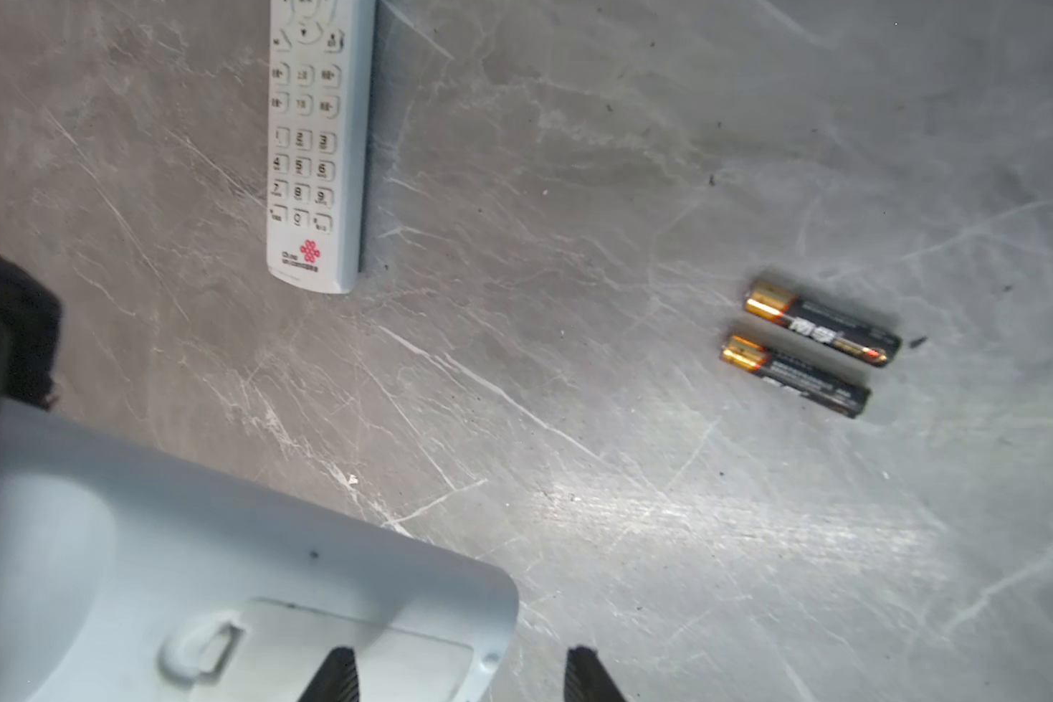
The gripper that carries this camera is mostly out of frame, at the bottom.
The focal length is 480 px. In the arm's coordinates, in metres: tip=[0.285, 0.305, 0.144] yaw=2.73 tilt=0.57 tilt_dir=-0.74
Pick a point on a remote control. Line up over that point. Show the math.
Remote control: at (244, 562)
Where the gripper would land: (623, 446)
Error right in the image: about -0.035 m
Error up in the image: about 0.024 m, after correcting for the viewing angle (in raw pixels, the point is below the landing spot)
Image right, in the arm's axes = (cos(yaw), sin(yaw)) = (cos(2.73), sin(2.73)) = (-0.916, 0.400)
Image up, in the arm's axes = (-sin(yaw), cos(yaw)) = (-0.400, -0.916)
Move = error right * image right + error up * image up = -0.035 * (-0.916, 0.400) + 0.024 * (-0.400, -0.916) = (0.022, -0.036) m
Goal = tip + move = (0.285, 0.305) + (0.022, -0.036) = (0.307, 0.269) m
Length of the move = sqrt(0.022^2 + (-0.036)^2) = 0.042 m
Lined up before the move (within 0.02 m)? 0.042 >= 0.02, so no
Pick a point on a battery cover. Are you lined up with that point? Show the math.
Battery cover: at (400, 675)
Where the gripper would land: (623, 446)
Error right in the image: about -0.019 m
Error up in the image: about -0.013 m
Image right, in the arm's axes = (cos(yaw), sin(yaw)) = (cos(2.73), sin(2.73)) = (-0.916, 0.400)
Image up, in the arm's axes = (-sin(yaw), cos(yaw)) = (-0.400, -0.916)
Move = error right * image right + error up * image up = -0.019 * (-0.916, 0.400) + (-0.013) * (-0.400, -0.916) = (0.023, 0.004) m
Goal = tip + move = (0.285, 0.305) + (0.023, 0.004) = (0.308, 0.309) m
Length of the move = sqrt(0.023^2 + 0.004^2) = 0.023 m
Lined up (within 0.02 m)? 0.023 >= 0.02, so no
